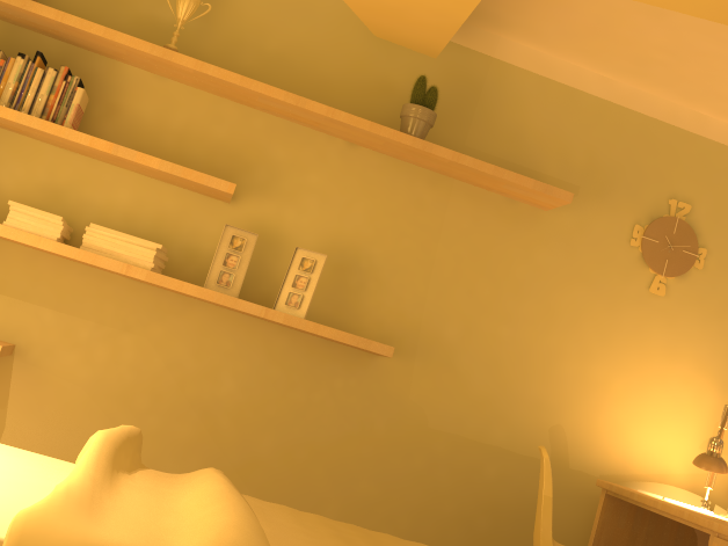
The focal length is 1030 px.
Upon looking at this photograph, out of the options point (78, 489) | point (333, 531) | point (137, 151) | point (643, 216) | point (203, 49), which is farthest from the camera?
point (643, 216)

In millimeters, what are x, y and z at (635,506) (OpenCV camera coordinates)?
(1110, 950, 4198)

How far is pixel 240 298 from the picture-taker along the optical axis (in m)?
4.13

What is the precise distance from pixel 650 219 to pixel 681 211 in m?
0.15

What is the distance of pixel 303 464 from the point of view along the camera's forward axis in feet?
13.6

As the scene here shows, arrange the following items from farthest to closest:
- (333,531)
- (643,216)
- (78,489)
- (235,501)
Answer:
(643,216)
(333,531)
(235,501)
(78,489)

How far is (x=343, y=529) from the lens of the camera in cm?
288

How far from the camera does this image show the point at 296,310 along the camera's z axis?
13.0 ft

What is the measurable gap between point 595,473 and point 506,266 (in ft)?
3.13

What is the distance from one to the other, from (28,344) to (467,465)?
5.86 feet

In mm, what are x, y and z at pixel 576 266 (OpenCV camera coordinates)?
(916, -29, 4382)

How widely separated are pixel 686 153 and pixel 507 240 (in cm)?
94

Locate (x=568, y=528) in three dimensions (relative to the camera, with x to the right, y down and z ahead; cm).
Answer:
(86, 106, 432)

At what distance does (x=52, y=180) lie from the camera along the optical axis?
4038 millimetres

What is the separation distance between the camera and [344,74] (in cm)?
425

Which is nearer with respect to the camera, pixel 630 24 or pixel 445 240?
pixel 630 24

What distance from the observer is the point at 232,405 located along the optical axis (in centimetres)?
411

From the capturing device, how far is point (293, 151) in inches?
165

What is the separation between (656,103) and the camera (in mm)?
4487

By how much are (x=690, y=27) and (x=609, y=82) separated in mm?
785

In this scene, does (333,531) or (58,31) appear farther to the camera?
(58,31)

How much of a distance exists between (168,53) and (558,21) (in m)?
1.52

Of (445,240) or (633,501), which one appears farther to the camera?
(445,240)
